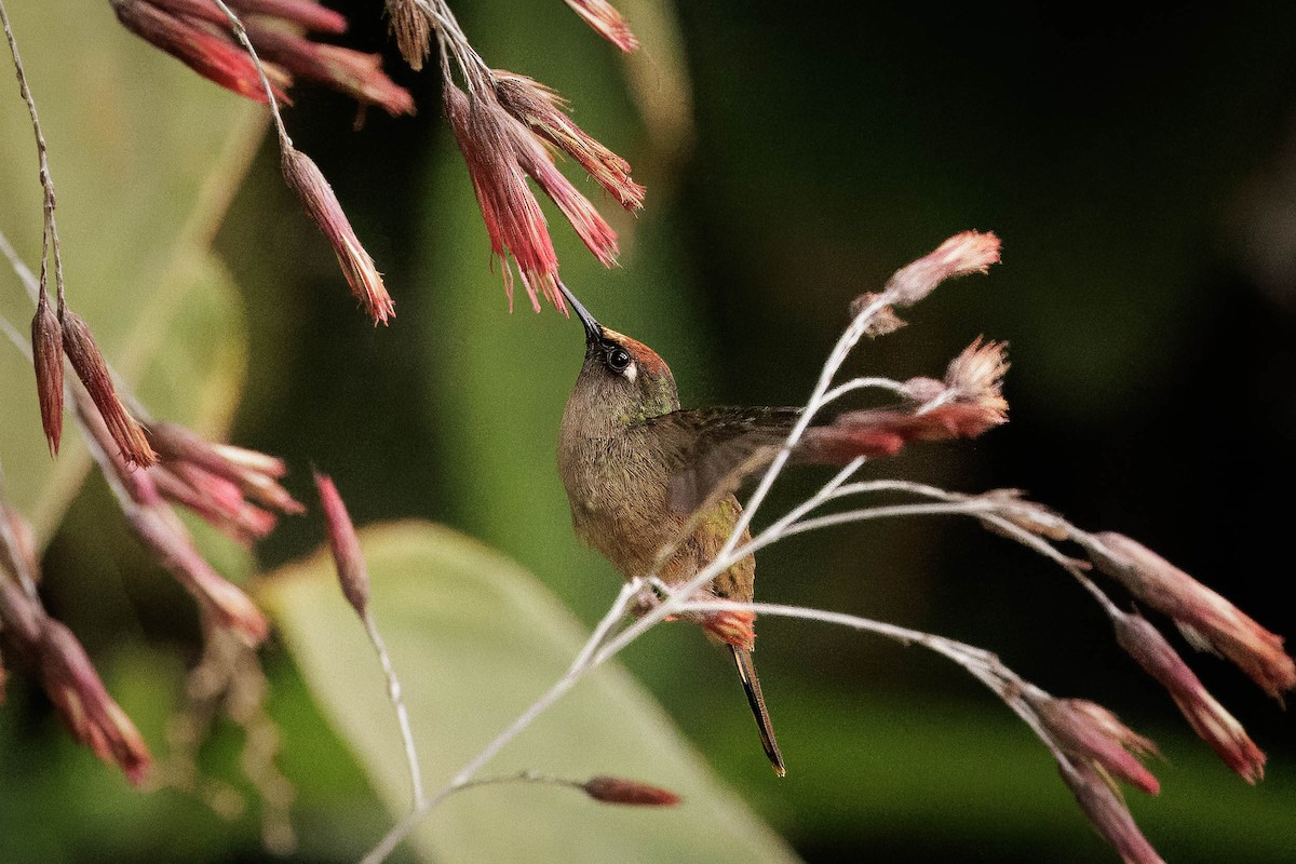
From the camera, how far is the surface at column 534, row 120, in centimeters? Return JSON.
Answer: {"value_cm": 29.6}
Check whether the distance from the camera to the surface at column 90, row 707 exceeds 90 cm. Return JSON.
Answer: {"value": false}
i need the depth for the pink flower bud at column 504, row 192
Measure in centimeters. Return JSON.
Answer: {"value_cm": 29.4}
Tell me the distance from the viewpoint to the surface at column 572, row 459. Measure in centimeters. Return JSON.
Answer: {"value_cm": 31.1}
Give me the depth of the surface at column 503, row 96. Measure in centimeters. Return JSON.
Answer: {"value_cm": 29.9}
